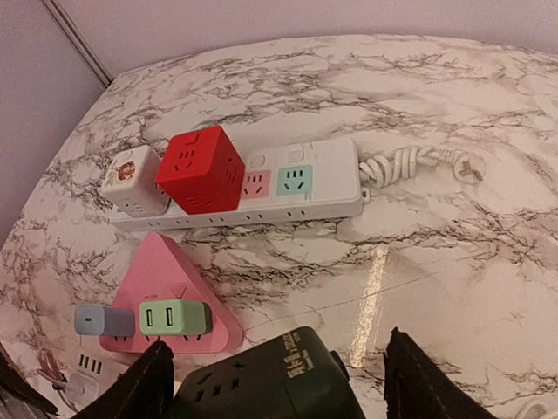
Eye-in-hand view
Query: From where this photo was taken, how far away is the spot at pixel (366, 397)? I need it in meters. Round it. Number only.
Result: 0.19
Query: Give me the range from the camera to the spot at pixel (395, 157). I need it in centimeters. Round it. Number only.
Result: 26
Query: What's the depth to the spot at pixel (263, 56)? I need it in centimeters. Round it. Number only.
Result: 50
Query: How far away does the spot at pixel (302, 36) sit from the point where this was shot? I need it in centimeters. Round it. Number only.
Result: 51
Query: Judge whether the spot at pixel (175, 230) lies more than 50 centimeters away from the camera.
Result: no
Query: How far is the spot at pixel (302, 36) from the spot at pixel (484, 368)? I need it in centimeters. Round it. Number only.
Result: 58
